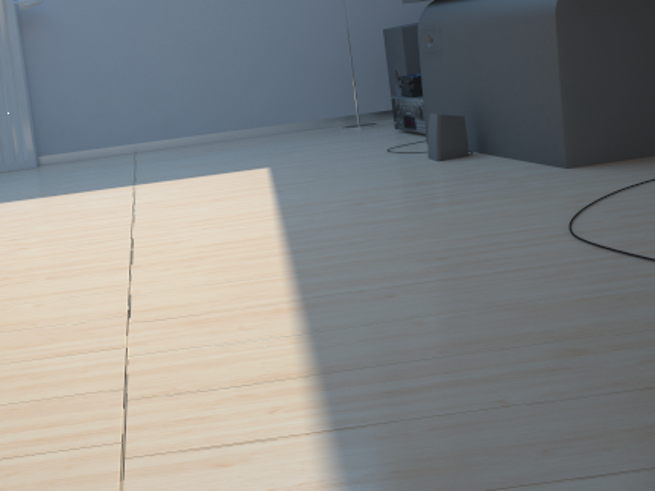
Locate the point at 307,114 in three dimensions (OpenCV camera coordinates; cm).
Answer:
(-9, -59, 610)

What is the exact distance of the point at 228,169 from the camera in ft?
15.4

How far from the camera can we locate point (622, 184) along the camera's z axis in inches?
124

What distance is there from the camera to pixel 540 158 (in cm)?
373

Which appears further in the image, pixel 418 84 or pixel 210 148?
pixel 210 148

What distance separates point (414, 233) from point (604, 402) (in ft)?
4.31

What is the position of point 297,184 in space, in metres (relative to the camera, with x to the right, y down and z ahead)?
(-0.09, -0.18, 3.95)

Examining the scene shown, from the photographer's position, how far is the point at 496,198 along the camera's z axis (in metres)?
3.17

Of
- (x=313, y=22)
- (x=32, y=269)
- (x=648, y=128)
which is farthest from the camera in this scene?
(x=313, y=22)

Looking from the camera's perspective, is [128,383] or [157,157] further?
[157,157]

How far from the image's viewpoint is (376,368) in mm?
1749

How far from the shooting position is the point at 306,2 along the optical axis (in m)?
6.03

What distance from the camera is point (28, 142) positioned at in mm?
5821

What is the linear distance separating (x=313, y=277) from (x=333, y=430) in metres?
0.94

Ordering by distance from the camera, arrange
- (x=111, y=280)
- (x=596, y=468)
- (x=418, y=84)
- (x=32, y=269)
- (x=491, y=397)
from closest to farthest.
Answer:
(x=596, y=468) → (x=491, y=397) → (x=111, y=280) → (x=32, y=269) → (x=418, y=84)

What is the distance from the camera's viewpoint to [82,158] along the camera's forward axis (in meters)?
5.99

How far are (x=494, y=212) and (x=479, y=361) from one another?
126 centimetres

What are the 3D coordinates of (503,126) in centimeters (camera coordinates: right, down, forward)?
(51, -35, 398)

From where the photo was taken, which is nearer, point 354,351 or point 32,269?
point 354,351

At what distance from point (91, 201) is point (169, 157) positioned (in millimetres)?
1386

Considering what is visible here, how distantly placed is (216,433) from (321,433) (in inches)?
4.9

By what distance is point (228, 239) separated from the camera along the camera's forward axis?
3.02 m

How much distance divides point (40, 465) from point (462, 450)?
0.46 metres
